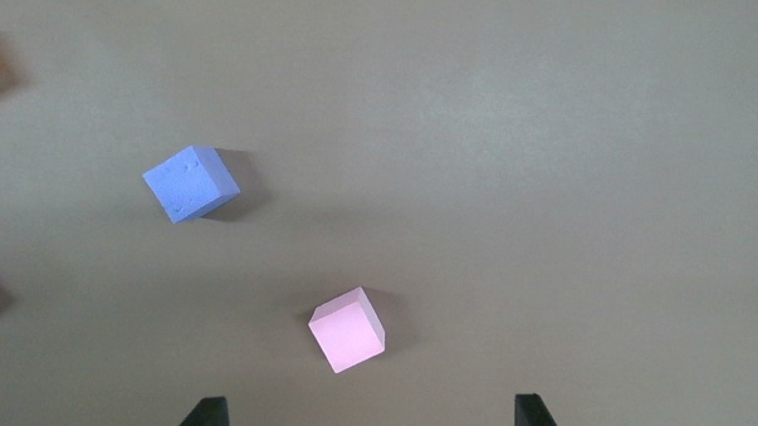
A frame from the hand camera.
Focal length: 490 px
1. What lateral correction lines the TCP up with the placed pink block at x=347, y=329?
Left by 4.7 centimeters
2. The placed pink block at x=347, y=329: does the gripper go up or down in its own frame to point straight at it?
Down
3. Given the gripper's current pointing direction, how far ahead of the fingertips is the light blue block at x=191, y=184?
Roughly 33.8 centimeters
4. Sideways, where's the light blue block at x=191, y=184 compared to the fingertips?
Left by 20.2 centimeters
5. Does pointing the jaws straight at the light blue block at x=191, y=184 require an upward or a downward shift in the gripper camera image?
Up
